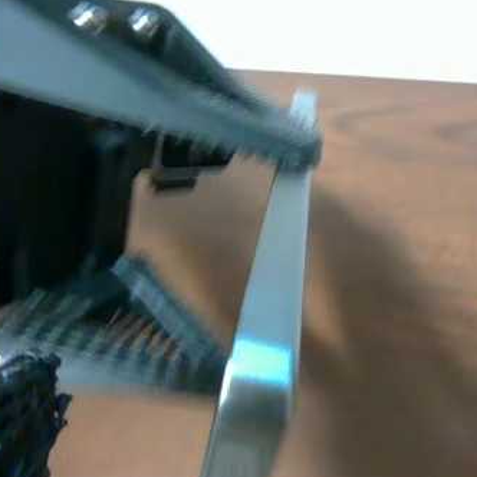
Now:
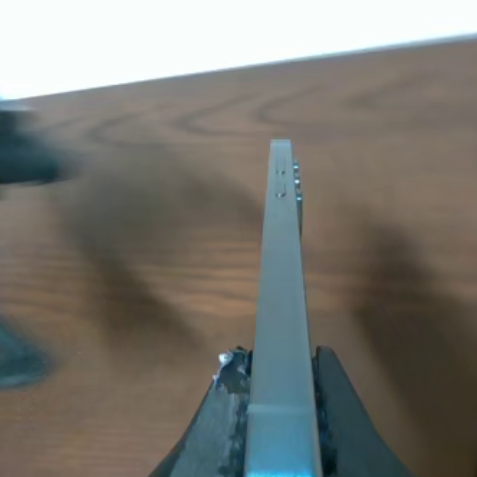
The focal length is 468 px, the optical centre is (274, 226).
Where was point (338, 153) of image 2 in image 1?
[421, 180]
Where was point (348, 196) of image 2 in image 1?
[429, 227]
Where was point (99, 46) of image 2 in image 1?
[191, 22]
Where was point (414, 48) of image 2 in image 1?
out of view
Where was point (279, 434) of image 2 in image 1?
moved
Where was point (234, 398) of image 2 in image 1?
on the gripper
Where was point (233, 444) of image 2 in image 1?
on the gripper
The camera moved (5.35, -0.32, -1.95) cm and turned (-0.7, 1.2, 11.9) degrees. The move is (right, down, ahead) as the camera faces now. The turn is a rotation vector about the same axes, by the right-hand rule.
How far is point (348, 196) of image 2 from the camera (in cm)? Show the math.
Match in image 1: (429, 227)
Lens distortion: small
With the camera's turn undone = (429, 227) rotated by (0.7, -1.2, -11.9) degrees = (415, 191)
Shift in x = 415 − 348 = 67 px
Pixels from centre = 415 − 274 = 141 px
Depth = (focal length × move right − pixels from centre × move ahead) ÷ shift = (468 × 5.35 − 141 × (-1.95)) ÷ 67 = (2503.8 − (-274.95)) ÷ 67 = 2778.75 ÷ 67 = 41.5 cm
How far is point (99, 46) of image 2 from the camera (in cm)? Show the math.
Match in image 1: (191, 22)
Lens distortion: small
With the camera's turn undone = (191, 22) rotated by (0.7, -1.2, -11.9) degrees = (139, 37)
Shift in x = 139 − 99 = 40 px
Pixels from centre = 139 − 274 = -135 px
Depth = (focal length × move right − pixels from centre × move ahead) ÷ shift = (468 × 5.35 − (-135) × (-1.95)) ÷ 40 = (2503.8 − 263.25) ÷ 40 = 2240.55 ÷ 40 = 56.0 cm
